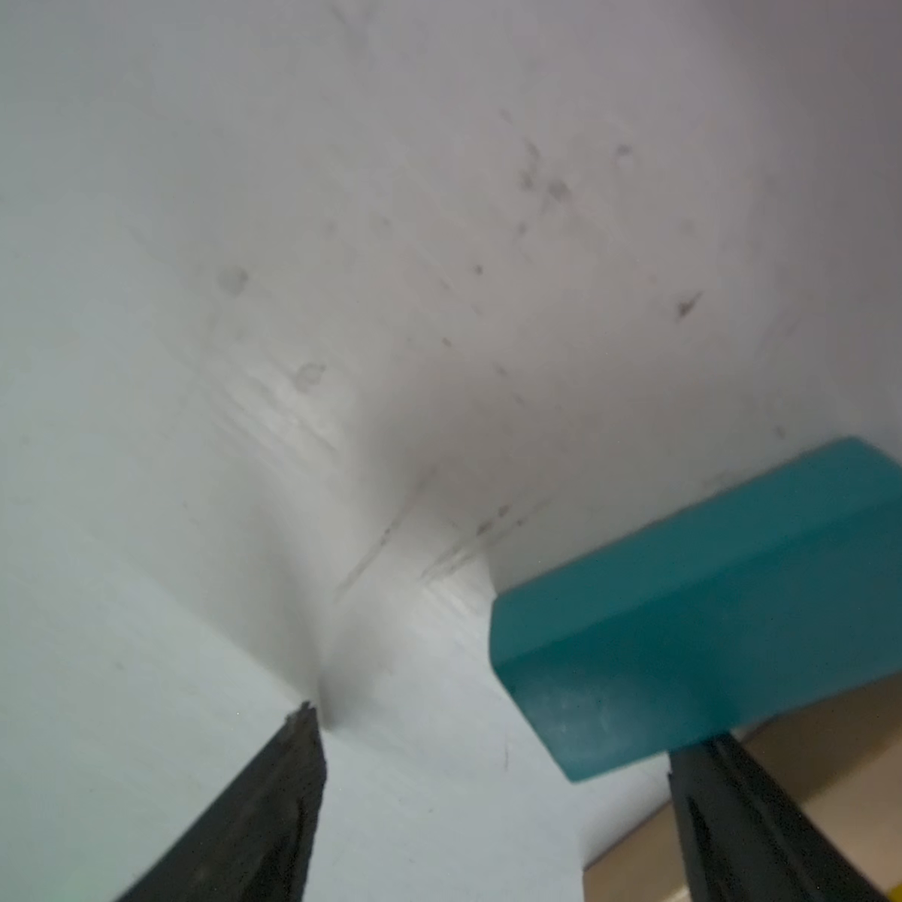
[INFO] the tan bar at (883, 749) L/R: right
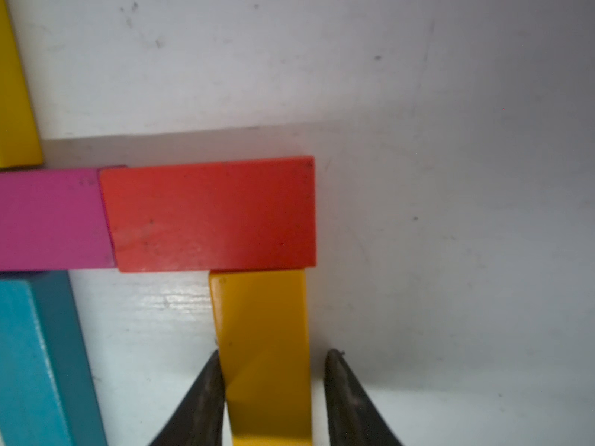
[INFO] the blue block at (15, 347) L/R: left
